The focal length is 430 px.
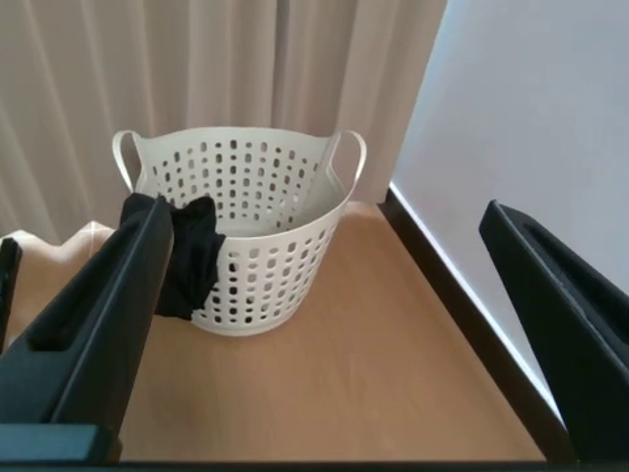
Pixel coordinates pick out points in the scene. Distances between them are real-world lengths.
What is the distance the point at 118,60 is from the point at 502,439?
105.2 cm

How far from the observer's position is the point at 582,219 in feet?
2.350

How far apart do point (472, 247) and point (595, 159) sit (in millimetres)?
335

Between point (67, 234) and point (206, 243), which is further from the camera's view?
point (67, 234)

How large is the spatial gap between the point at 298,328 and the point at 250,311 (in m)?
0.166

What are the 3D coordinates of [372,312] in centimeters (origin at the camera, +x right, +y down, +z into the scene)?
(13.8, 18.3, 103.2)

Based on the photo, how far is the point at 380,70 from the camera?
1.016 metres

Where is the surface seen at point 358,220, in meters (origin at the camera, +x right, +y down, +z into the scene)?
(0.129, -0.046, 1.284)

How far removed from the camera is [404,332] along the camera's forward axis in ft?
3.289

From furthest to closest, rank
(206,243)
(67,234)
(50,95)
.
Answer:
(67,234) > (50,95) > (206,243)

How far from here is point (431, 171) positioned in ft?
3.530

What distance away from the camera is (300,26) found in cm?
86.6

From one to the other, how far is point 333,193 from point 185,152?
13.11 inches

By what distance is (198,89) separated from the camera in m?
0.854

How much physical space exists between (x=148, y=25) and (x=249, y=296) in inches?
21.88

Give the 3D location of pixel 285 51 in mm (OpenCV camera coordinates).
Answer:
(-62, -379, 874)

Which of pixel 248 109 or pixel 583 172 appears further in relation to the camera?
pixel 248 109

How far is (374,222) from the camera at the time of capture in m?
1.290

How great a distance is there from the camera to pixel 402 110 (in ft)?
3.567

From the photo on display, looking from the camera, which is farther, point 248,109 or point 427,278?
point 427,278

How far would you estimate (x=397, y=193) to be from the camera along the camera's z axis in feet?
4.004

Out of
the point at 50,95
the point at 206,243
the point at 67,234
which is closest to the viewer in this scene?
the point at 206,243

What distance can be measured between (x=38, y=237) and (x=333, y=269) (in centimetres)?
72.7
